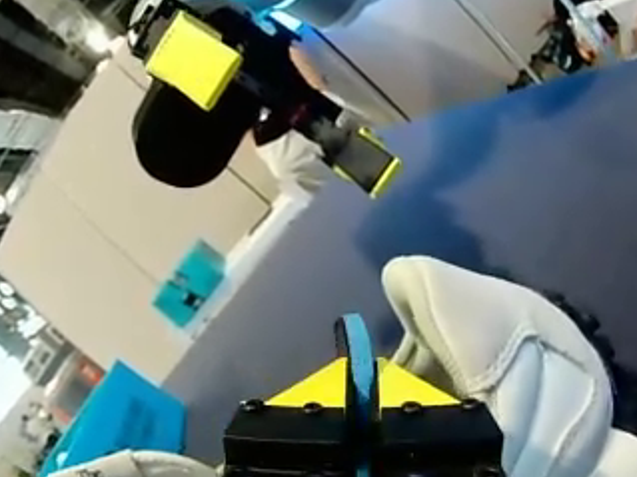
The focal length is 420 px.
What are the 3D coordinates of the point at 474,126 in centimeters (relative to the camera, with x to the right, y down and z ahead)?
(19.1, -13.7, 48.2)

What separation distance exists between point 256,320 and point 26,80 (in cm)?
598.2

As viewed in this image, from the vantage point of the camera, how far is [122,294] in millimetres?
2245

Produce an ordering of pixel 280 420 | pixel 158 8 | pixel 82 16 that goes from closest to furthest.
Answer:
1. pixel 280 420
2. pixel 158 8
3. pixel 82 16

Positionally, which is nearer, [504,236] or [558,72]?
[504,236]

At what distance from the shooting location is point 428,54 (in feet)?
6.88

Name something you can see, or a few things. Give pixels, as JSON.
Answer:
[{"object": "blue-edged insole", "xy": [358, 380]}]

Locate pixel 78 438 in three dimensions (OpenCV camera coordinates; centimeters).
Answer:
(-27.5, 22.9, 38.4)

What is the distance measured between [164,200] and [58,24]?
4.06 m

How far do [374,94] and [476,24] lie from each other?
0.78 meters

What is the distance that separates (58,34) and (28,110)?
1248mm

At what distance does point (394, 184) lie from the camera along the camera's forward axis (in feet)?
1.92

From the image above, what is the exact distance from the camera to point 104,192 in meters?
2.07

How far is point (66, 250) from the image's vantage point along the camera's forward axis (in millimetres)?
2144

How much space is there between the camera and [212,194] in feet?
7.01

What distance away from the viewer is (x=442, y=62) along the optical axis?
6.952 ft

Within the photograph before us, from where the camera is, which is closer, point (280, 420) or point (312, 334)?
point (280, 420)

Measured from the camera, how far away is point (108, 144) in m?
2.00
